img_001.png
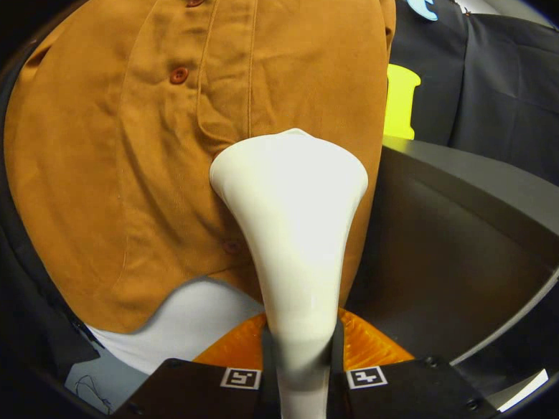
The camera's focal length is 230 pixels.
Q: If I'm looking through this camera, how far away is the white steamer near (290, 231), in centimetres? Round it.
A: 11
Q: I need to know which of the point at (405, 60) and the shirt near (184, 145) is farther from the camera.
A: point at (405, 60)
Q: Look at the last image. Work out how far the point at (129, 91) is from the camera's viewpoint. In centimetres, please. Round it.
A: 12
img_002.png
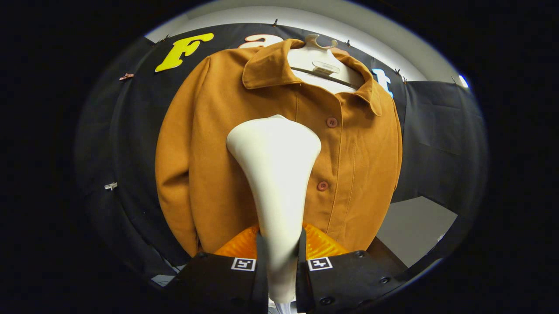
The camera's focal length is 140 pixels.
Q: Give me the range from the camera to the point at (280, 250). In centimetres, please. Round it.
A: 10
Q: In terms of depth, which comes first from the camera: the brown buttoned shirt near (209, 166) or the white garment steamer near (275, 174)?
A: white garment steamer
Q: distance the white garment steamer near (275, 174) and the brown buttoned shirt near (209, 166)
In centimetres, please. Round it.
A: 8
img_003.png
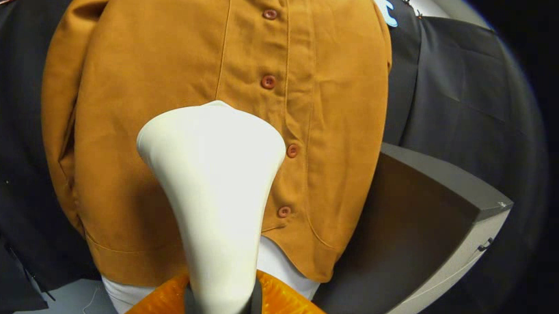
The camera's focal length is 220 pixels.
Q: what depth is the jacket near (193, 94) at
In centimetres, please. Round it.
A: 18
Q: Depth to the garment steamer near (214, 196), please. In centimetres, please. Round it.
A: 10
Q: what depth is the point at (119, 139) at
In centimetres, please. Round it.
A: 16
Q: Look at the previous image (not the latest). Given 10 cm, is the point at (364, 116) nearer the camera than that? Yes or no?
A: no
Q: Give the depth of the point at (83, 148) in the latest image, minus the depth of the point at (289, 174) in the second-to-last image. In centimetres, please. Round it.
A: 3
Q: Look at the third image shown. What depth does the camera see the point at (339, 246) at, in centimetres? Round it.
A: 28
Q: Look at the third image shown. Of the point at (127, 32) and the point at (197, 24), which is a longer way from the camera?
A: point at (197, 24)
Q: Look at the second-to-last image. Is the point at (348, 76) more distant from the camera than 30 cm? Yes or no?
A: no
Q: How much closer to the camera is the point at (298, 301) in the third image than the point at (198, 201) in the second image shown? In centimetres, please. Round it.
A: 6
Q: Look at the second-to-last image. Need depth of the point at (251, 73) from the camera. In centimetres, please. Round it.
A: 14
